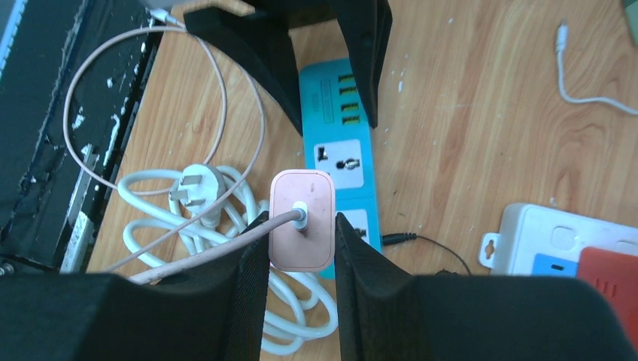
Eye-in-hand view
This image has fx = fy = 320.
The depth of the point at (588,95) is 26 centimetres.
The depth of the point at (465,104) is 26 centimetres.
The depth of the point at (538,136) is 26 centimetres.
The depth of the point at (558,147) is 26 centimetres.
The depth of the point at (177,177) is 26 centimetres.
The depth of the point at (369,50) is 18 centimetres.
